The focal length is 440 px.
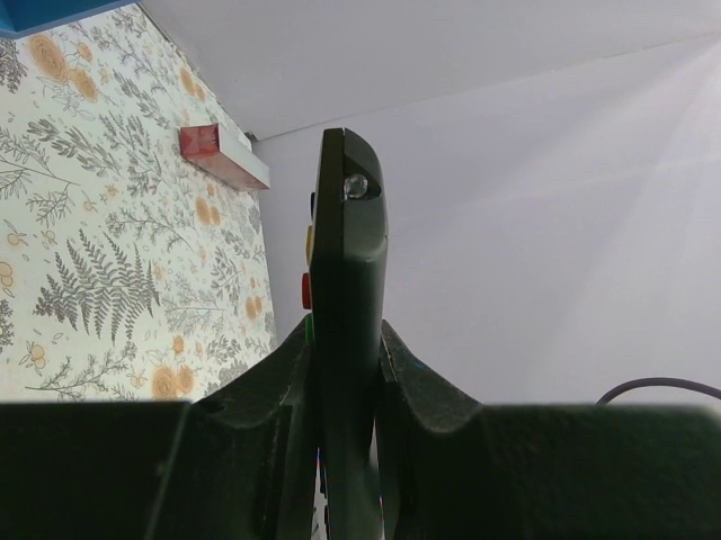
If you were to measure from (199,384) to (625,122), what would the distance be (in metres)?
0.870

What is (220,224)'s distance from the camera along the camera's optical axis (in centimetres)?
65.9

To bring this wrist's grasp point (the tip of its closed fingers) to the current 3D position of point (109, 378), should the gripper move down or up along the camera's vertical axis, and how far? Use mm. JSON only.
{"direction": "down", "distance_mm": 69}

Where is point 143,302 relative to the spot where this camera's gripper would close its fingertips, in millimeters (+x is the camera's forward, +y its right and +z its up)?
(283, -203, -10)

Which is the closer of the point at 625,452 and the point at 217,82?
the point at 625,452

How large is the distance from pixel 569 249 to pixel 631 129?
0.857ft

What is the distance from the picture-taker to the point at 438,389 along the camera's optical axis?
0.280 feet

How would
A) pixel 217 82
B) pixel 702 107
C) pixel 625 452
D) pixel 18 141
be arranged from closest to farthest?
pixel 625 452 → pixel 18 141 → pixel 217 82 → pixel 702 107

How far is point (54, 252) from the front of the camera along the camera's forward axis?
333mm

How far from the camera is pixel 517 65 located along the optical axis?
0.844m

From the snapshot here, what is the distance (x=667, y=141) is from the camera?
808mm

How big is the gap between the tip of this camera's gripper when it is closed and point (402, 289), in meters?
0.701

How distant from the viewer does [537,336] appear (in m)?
0.784

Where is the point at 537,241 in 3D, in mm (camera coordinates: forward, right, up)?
(815, 345, 61)

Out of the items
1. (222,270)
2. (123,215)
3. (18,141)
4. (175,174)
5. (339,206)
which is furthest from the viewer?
(222,270)

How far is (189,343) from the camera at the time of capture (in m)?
0.503

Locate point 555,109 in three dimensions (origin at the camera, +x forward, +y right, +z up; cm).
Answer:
(85.6, 39.9, 32.2)

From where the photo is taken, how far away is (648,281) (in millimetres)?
768

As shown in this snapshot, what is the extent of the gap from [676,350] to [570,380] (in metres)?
0.181

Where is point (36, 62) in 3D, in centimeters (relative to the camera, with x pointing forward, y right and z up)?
(35.4, -25.5, 17.2)

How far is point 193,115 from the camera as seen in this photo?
640 millimetres

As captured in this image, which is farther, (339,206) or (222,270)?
(222,270)

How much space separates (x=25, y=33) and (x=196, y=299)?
0.305 meters

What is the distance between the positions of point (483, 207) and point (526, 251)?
11.5 centimetres

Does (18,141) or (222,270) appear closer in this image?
(18,141)

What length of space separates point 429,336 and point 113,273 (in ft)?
1.857

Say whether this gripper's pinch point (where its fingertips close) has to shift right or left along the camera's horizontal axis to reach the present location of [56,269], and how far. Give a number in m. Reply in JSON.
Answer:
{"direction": "left", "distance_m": 0.222}
